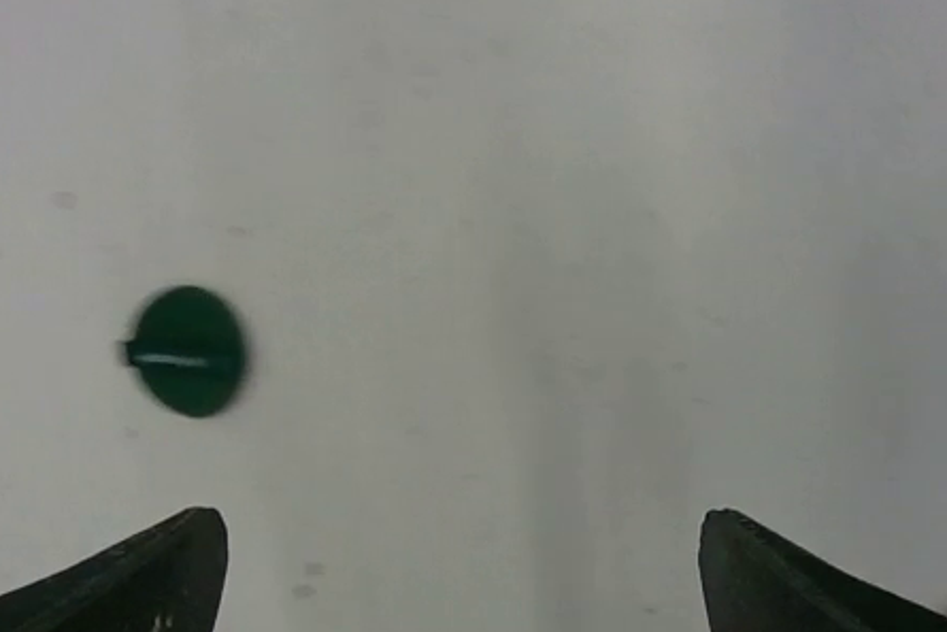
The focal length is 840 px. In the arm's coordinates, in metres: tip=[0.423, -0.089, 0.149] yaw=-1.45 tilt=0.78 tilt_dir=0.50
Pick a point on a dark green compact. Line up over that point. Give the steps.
Dark green compact: at (186, 345)
Spot straight below the gripper: (625, 419)
Offset right in the picture ≈ -0.167 m
Offset up in the picture ≈ 0.024 m
Picture right, in the arm's axes = (cos(yaw), sin(yaw)) = (cos(-1.45), sin(-1.45)) = (0.121, -0.993)
Picture up, in the arm's axes = (-sin(yaw), cos(yaw)) = (0.993, 0.121)
Move = offset right × picture right + offset up × picture up = -0.167 × (0.121, -0.993) + 0.024 × (0.993, 0.121) = (0.004, 0.169) m
Target = tip + move = (0.423, -0.089) + (0.004, 0.169) = (0.427, 0.080) m
Distance to move = √(0.004² + 0.169²) = 0.169 m
Already lined up (within 0.02 m)? 0.169 ≥ 0.02, so no
